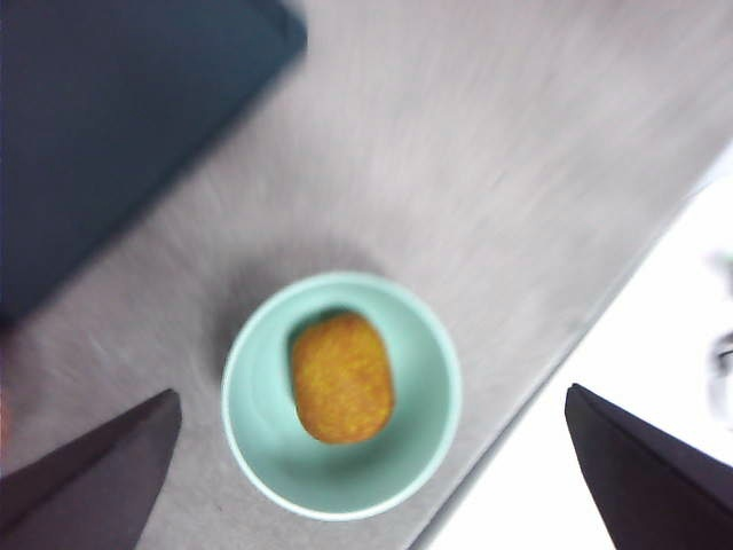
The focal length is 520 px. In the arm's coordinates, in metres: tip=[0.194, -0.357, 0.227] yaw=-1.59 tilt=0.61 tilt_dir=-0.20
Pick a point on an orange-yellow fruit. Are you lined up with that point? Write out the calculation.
Orange-yellow fruit: pixel (343, 378)
Spot straight below the gripper: (341, 401)
Gap right in the image ≈ 0.001 m
Gap up in the image ≈ 0.012 m
Image right, in the arm's axes = (cos(yaw), sin(yaw)) = (cos(-1.59), sin(-1.59)) = (-0.019, -1.000)
Image up, in the arm's axes = (-sin(yaw), cos(yaw)) = (1.000, -0.019)
Move = gap right · image right + gap up · image up = 0.001 · (-0.019, -1.000) + 0.012 · (1.000, -0.019) = (0.012, -0.001) m
New position = tip + move = (0.194, -0.357) + (0.012, -0.001) = (0.206, -0.358) m
Length of the move = √(0.012² + (-0.001)²) = 0.012 m
Lined up (within 0.02 m)? 0.012 < 0.02, so yes
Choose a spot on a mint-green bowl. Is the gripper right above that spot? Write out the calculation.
Mint-green bowl: pixel (258, 440)
Spot straight below the gripper: (341, 401)
Gap right in the image ≈ -0.045 m
Gap up in the image ≈ -0.020 m
Image right, in the arm's axes = (cos(yaw), sin(yaw)) = (cos(-1.59), sin(-1.59)) = (-0.019, -1.000)
Image up, in the arm's axes = (-sin(yaw), cos(yaw)) = (1.000, -0.019)
Move = gap right · image right + gap up · image up = -0.045 · (-0.019, -1.000) + (-0.020) · (1.000, -0.019) = (-0.019, 0.045) m
New position = tip + move = (0.194, -0.357) + (-0.019, 0.045) = (0.175, -0.312) m
Length of the move = √((-0.019)² + 0.045²) = 0.049 m
Lined up (within 0.02 m)? 0.049 ≥ 0.02, so no
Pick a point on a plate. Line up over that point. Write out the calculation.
Plate: pixel (113, 126)
Spot straight below the gripper: (341, 401)
Gap right in the image ≈ -0.140 m
Gap up in the image ≈ 0.166 m
Image right, in the arm's axes = (cos(yaw), sin(yaw)) = (cos(-1.59), sin(-1.59)) = (-0.019, -1.000)
Image up, in the arm's axes = (-sin(yaw), cos(yaw)) = (1.000, -0.019)
Move = gap right · image right + gap up · image up = -0.140 · (-0.019, -1.000) + 0.166 · (1.000, -0.019) = (0.169, 0.137) m
New position = tip + move = (0.194, -0.357) + (0.169, 0.137) = (0.363, -0.220) m
Length of the move = √(0.169² + 0.137²) = 0.218 m
Lined up already (within 0.02 m)? 0.218 ≥ 0.02, so no
